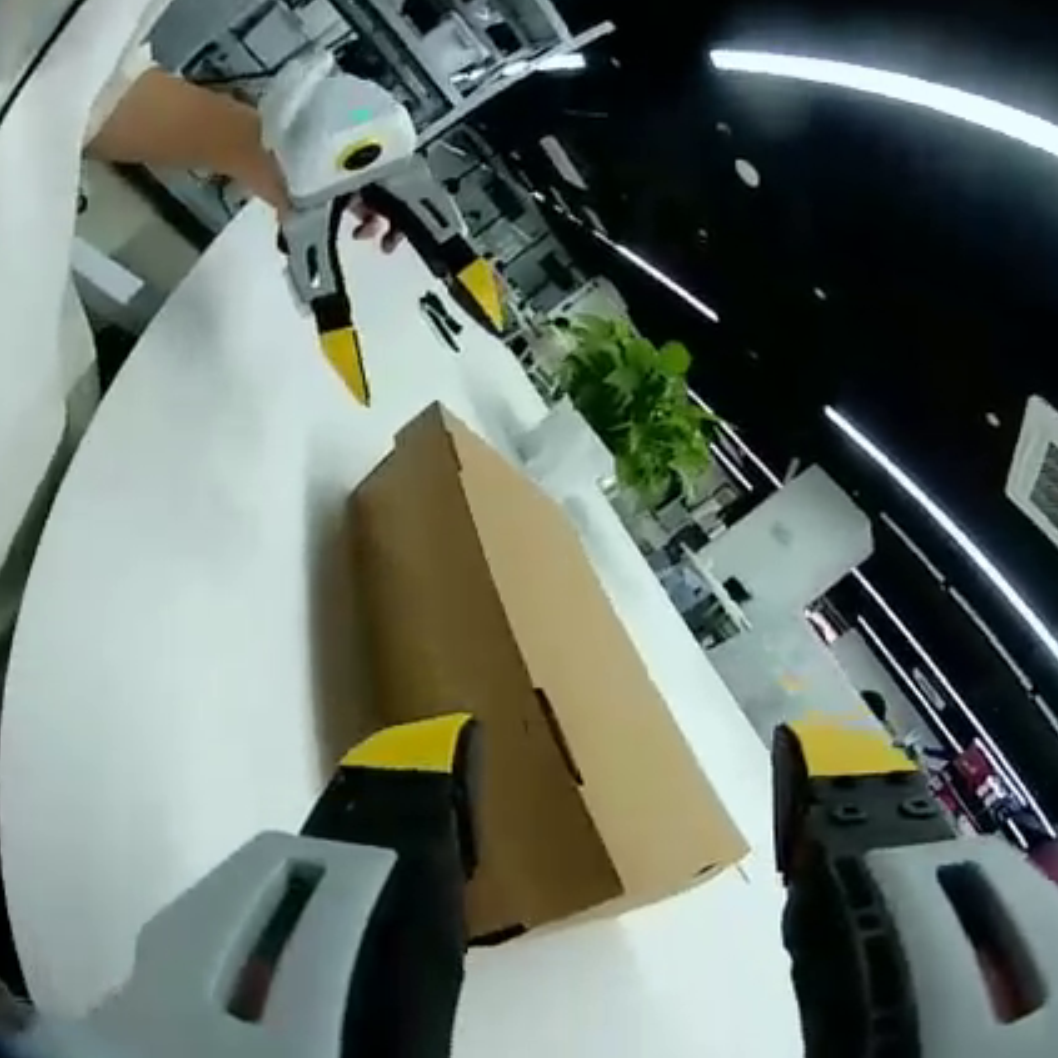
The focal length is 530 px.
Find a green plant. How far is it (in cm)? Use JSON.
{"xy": [621, 378], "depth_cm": 81.7}
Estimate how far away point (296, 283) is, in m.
0.246
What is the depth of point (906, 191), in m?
1.868
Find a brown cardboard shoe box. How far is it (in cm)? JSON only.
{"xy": [493, 624], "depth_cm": 20.9}
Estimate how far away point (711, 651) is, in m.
1.232
